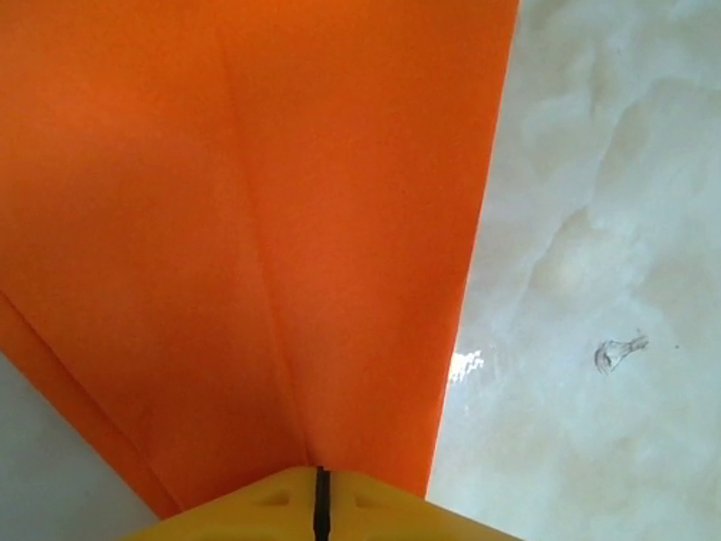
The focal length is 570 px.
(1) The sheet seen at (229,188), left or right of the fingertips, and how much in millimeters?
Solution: Left 14 mm.
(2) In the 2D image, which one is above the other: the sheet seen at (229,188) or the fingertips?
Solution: The sheet seen at (229,188).
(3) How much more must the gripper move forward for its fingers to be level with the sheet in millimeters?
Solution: Approx. 13 mm.
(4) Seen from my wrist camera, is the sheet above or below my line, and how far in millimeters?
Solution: Up 49 mm.
